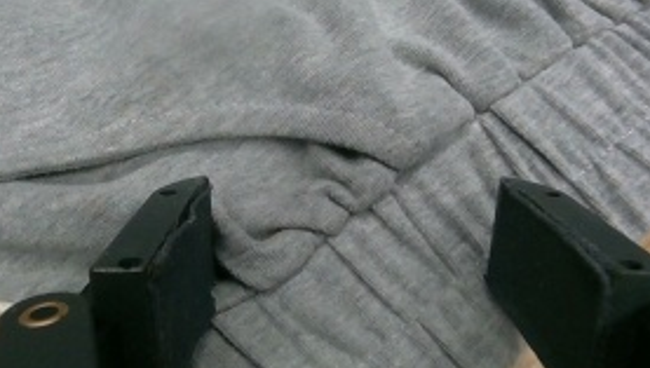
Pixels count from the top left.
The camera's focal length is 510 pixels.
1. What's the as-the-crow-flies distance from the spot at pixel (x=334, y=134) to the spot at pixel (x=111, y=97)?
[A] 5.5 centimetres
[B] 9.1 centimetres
A
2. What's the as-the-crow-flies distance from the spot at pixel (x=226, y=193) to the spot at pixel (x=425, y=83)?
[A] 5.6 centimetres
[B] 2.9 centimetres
A
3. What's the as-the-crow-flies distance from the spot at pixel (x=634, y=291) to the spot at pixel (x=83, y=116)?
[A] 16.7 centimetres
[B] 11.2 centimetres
B
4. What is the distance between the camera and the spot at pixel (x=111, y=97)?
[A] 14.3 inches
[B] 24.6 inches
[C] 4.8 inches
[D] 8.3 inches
C
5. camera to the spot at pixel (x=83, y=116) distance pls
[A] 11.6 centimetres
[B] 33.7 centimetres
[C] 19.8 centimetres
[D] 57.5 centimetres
A
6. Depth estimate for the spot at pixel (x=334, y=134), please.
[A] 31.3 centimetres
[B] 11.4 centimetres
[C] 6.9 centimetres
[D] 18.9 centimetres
B
